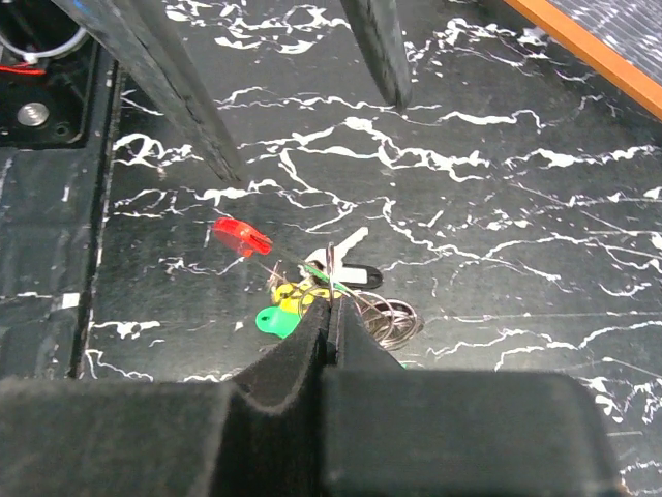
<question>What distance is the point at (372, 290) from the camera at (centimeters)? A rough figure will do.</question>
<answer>About 31cm</answer>
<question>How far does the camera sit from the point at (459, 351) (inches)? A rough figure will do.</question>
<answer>About 12in</answer>
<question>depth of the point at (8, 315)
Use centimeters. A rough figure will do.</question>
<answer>About 30cm</answer>
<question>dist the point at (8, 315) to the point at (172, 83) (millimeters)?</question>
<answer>About 277mm</answer>
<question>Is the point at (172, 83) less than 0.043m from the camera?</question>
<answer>No</answer>
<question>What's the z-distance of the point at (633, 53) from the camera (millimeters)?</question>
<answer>About 384mm</answer>
